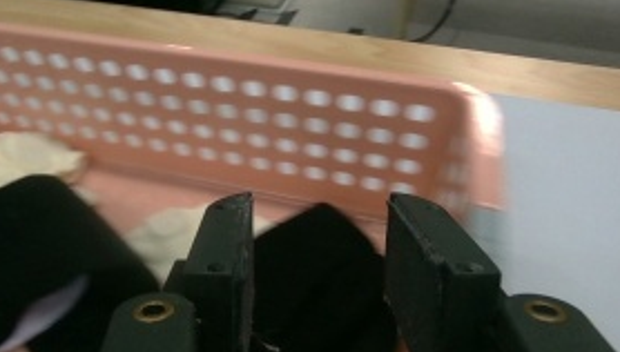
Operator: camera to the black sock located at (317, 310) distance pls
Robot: 19.3 cm
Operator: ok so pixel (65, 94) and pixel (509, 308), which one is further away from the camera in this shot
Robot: pixel (65, 94)
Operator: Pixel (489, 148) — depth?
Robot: 17.6 cm
